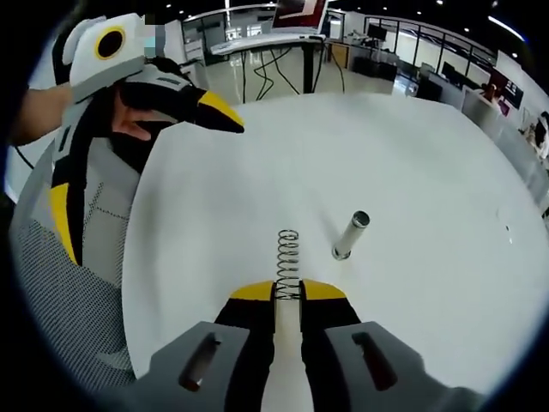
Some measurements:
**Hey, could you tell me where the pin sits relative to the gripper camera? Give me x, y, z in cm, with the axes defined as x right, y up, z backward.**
[4.8, -2.1, -11.5]

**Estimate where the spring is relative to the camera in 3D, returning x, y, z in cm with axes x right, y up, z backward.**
[0.5, -4.3, -15.5]

